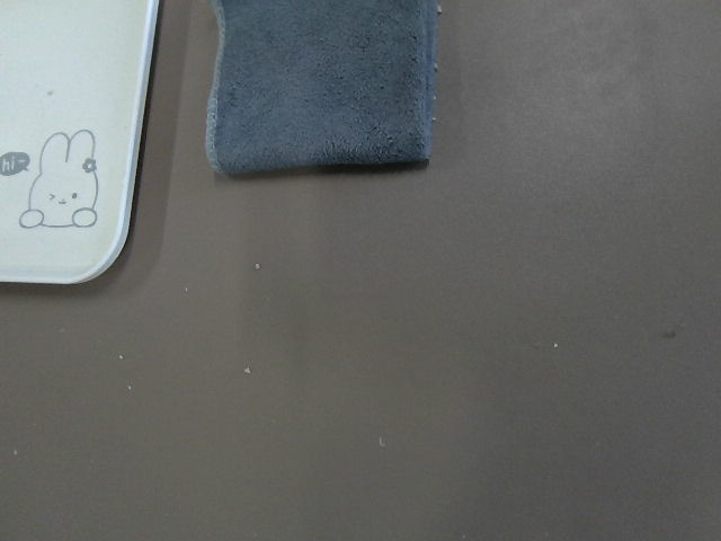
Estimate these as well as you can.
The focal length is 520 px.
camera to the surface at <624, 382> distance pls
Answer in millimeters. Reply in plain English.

The distance from the camera to the surface at <624, 382> is 228 millimeters.

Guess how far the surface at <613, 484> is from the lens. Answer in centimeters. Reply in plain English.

Looking through the camera, the surface at <613, 484> is about 22.2 centimeters away.

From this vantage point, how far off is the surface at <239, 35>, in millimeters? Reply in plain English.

From where the picture was taken, the surface at <239, 35> is about 301 millimeters away.

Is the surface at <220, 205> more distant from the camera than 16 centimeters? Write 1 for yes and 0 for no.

1

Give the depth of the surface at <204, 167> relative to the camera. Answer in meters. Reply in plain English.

From the viewpoint of this photo, the surface at <204, 167> is 0.306 meters away.

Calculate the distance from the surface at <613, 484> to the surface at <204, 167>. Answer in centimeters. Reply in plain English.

The real-world distance between the surface at <613, 484> and the surface at <204, 167> is approximately 26.4 centimeters.

